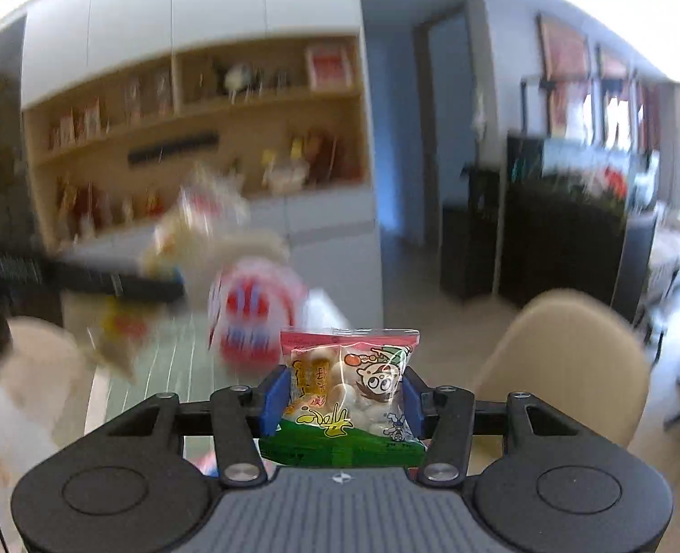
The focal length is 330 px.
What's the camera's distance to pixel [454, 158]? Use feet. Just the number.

9.2

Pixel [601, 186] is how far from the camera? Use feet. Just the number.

4.8

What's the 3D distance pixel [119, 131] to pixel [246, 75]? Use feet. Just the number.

2.2

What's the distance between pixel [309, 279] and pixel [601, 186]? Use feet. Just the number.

5.8

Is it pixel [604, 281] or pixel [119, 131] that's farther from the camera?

pixel [604, 281]

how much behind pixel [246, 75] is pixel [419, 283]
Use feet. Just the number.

4.6

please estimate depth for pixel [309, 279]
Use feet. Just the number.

5.4

